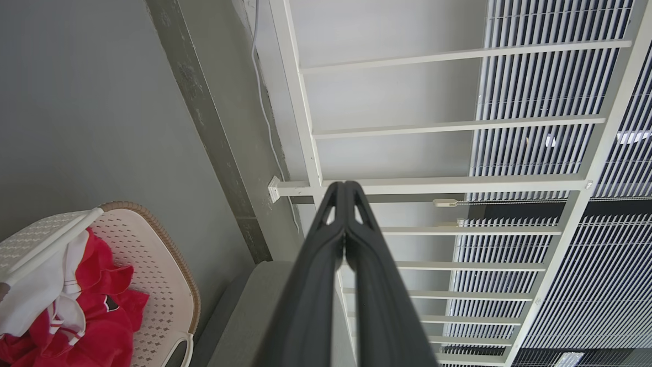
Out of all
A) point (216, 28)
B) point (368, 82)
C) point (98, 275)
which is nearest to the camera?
point (98, 275)

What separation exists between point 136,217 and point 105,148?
0.177 metres

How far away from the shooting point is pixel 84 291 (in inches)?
15.56

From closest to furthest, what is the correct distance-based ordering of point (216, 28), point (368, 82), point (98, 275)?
point (98, 275) < point (216, 28) < point (368, 82)

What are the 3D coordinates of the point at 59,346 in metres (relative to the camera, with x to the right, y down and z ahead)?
(-0.326, 0.201, 0.322)

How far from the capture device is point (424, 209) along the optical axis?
1134 mm

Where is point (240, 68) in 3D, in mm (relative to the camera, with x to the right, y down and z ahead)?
(-245, -331, 768)

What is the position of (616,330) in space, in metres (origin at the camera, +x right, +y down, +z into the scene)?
(1.416, 0.722, 1.201)

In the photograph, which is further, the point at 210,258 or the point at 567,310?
the point at 567,310

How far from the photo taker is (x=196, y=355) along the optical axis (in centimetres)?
59.3

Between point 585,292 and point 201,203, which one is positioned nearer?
point 201,203

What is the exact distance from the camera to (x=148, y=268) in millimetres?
463

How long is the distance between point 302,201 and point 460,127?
27.21 inches

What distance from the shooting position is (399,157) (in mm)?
1079

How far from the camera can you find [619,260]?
3.202 ft

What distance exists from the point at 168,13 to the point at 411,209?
40.65 inches

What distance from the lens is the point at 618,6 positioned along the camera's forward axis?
1.756 feet

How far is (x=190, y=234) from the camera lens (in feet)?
2.185

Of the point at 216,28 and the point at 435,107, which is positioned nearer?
the point at 216,28

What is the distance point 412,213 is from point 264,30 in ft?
2.963

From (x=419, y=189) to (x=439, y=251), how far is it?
0.523 meters

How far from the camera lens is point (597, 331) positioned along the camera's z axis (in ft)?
4.025

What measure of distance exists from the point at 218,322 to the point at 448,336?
120.7 cm
